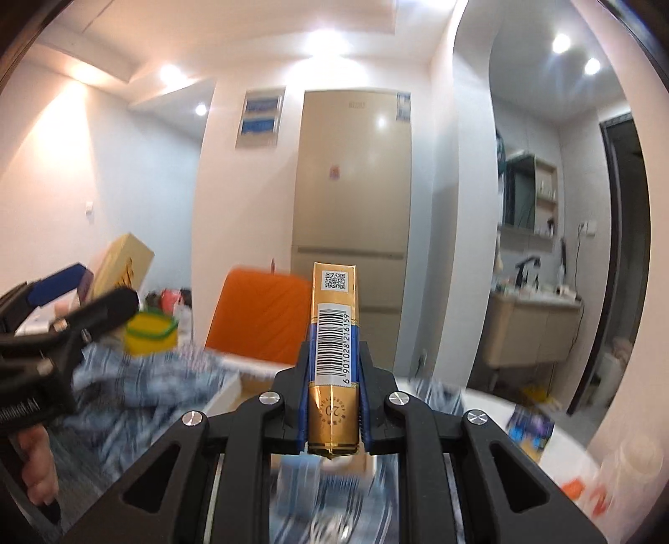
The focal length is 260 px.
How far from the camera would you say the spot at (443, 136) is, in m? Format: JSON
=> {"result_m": 1.27}
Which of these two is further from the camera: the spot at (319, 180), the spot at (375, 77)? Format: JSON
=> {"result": "spot at (375, 77)"}
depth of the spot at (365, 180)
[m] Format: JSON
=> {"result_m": 1.06}
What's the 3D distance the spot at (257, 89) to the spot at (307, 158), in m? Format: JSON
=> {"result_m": 1.08}
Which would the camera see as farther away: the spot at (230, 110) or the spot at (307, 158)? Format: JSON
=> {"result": "spot at (230, 110)"}
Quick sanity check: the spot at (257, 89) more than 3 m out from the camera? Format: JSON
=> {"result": false}
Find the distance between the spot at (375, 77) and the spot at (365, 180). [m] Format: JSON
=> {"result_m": 1.09}
